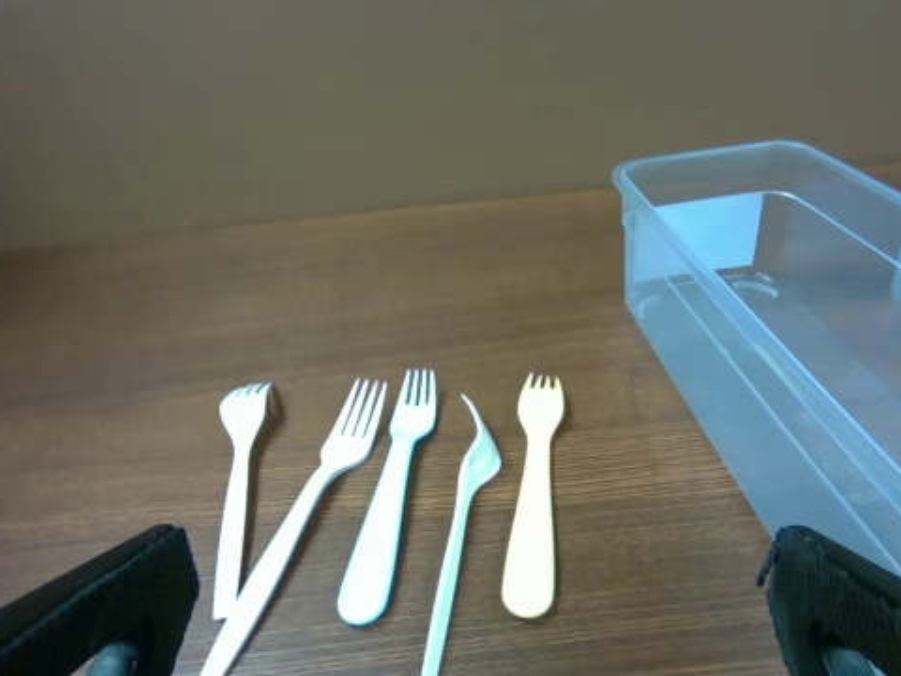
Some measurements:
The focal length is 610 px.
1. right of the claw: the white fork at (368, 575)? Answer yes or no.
no
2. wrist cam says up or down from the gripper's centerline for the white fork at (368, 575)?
down
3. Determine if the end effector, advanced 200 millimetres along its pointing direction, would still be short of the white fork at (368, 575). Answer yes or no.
no
